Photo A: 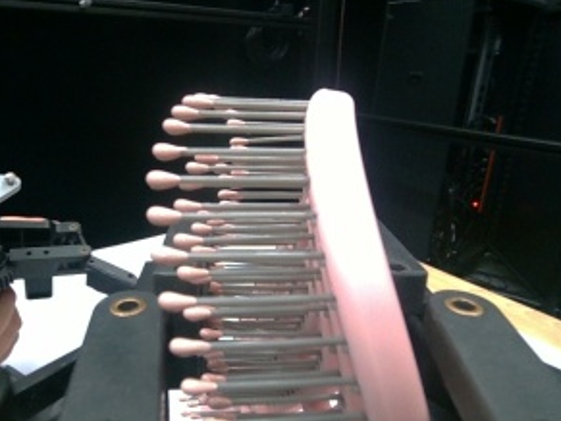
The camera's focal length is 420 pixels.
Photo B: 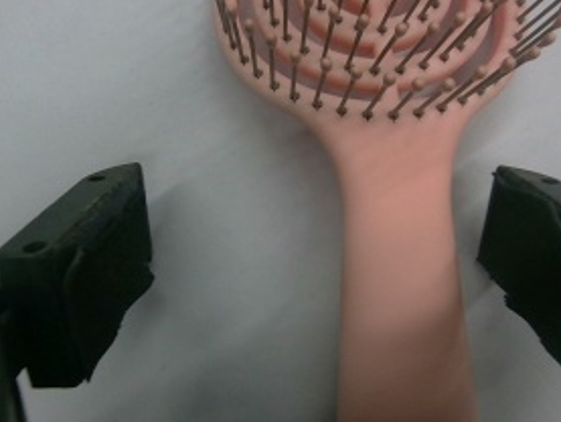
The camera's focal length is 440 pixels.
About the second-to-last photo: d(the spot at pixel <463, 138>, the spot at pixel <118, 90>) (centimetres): 92.5
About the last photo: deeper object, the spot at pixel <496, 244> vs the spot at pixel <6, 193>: spot at pixel <6, 193>
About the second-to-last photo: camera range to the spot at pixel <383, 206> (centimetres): 159.5
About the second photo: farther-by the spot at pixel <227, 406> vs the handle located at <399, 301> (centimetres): 3.2
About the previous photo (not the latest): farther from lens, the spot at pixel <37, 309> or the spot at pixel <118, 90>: spot at pixel <118, 90>
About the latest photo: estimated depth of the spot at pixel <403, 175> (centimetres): 9.4
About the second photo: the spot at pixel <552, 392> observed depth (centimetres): 12.4
